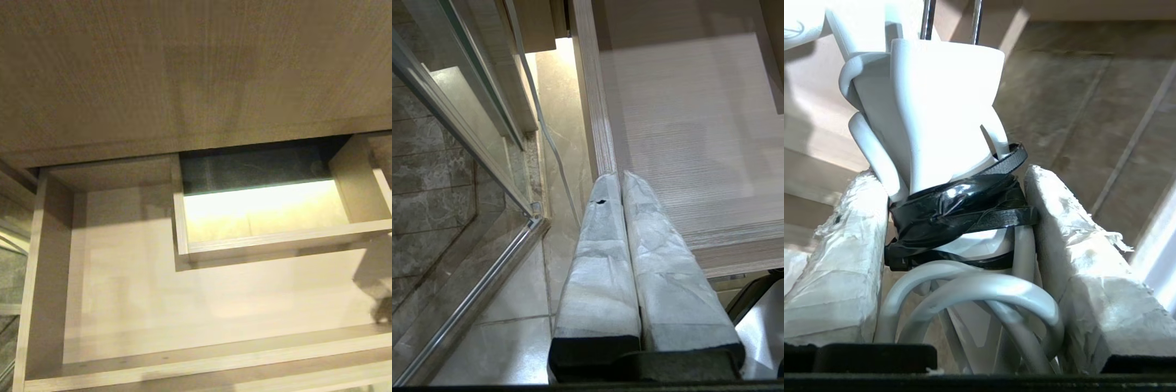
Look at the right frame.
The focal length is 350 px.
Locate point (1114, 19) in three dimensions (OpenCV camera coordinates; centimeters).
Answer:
(15.5, -20.7, 43.2)

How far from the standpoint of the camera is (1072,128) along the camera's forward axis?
0.440 metres

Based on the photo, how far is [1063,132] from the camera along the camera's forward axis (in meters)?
0.446

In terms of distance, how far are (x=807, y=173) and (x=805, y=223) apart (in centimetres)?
9.4

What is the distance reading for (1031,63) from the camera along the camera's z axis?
20.12 inches

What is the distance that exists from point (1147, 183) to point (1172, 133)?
0.053 metres

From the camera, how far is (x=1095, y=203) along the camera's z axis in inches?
15.61

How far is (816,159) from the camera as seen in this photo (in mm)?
421

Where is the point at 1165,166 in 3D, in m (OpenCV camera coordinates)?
(0.176, -0.029, 0.362)

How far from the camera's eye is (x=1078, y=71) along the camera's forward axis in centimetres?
45.4

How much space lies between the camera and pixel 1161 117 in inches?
14.78

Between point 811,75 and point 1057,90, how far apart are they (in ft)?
1.003

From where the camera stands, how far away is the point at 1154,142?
374 millimetres

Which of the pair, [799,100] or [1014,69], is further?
[1014,69]

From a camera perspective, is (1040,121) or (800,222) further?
(1040,121)

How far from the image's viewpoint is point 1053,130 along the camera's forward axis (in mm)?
456

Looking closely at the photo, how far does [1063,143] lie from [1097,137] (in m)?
0.042

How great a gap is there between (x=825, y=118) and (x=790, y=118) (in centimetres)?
4.2

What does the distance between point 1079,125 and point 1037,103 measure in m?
0.077

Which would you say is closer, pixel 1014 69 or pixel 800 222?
pixel 800 222

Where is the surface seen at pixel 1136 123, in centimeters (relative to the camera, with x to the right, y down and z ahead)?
(16.2, -7.6, 39.1)
